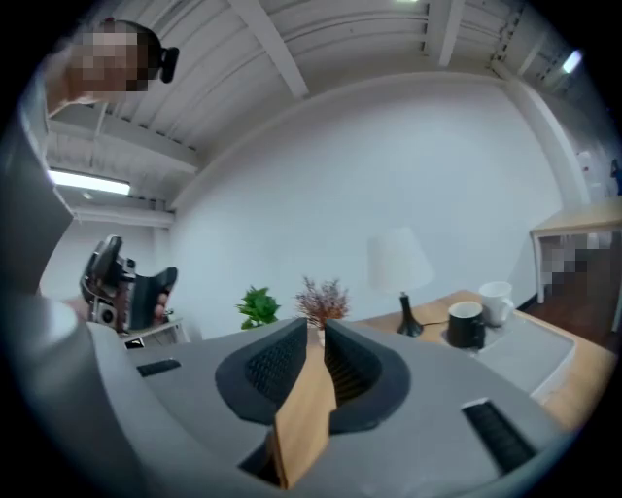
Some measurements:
Of point <204, 150> and point <396, 167>, the lower depth value goes to point <396, 167>.
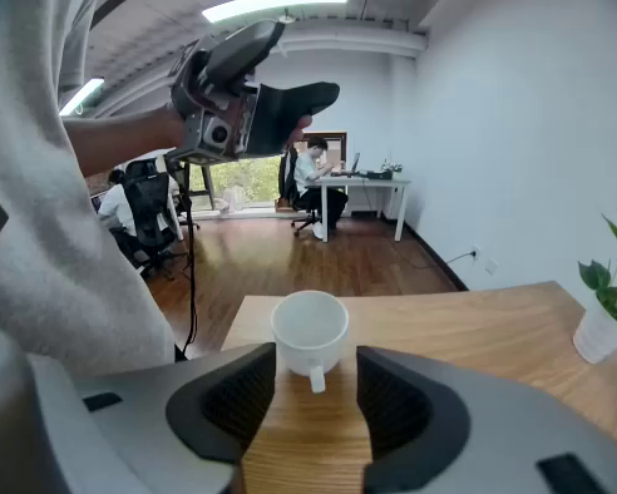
Of point <334, 133> and point <424, 271>, the lower depth value goes to point <424, 271>.
